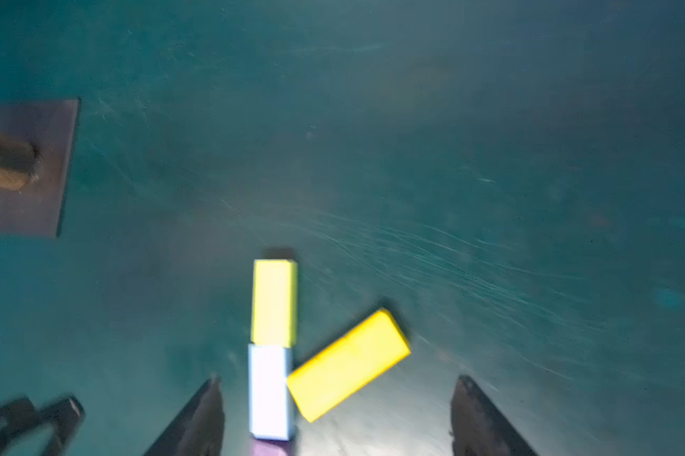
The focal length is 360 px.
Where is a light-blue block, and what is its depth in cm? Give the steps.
Position in the image: (271, 405)
Opposite edges: (249, 392), (288, 392)
Span in pixels = 288 - 249 = 39 px
True span: about 3.1 cm
Distance = focal length * true span / span in pixels = 360 * 3.1 / 39 = 28.6 cm
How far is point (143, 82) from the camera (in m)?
0.38
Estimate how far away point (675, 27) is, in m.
0.24
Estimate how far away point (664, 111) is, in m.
0.24
